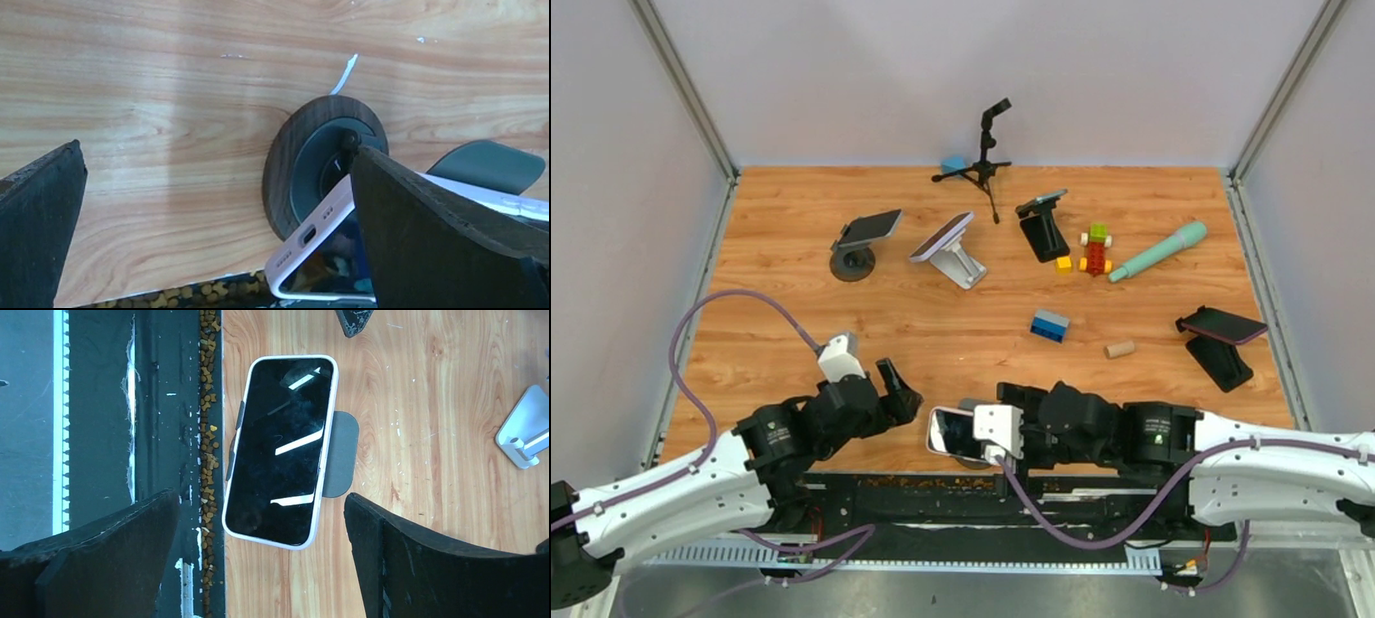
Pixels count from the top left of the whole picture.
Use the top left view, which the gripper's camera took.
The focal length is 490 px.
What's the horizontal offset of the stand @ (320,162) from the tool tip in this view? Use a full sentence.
The left-right offset of the stand @ (320,162) with respect to the end effector is 5.6 cm to the right.
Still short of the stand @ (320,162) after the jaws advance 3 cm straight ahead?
yes
